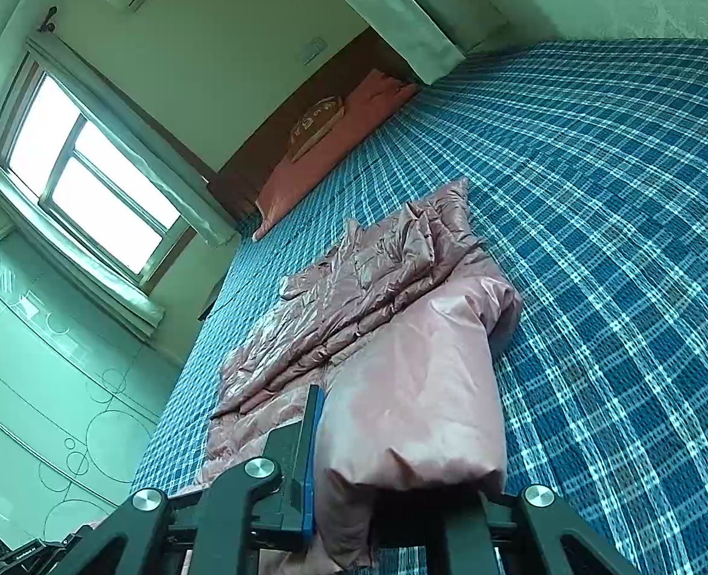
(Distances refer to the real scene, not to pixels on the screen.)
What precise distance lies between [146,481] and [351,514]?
33.84 inches

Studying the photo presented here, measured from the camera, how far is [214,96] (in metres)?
1.839

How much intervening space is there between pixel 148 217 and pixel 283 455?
2.663 metres

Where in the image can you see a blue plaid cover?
[669,260]

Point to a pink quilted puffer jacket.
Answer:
[368, 284]

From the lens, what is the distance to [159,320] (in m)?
2.413

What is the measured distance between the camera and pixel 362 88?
1570 mm

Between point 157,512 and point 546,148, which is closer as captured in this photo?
point 157,512

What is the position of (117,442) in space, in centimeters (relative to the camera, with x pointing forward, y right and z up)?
(185.4, -150.7, -97.7)

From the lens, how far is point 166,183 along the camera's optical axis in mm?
1843

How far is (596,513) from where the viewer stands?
0.144 meters

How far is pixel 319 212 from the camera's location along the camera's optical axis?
111.8 centimetres

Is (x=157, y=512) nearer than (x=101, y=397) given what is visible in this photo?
Yes

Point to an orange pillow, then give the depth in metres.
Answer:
(338,139), 1.497 metres

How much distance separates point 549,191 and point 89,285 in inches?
111.19

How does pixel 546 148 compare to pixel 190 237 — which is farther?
pixel 190 237

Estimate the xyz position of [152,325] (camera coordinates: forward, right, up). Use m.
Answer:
(2.398, -1.463, -0.263)

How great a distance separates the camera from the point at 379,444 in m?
0.074

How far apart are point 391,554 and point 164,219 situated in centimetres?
256.6

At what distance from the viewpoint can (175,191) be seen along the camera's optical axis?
6.147 feet
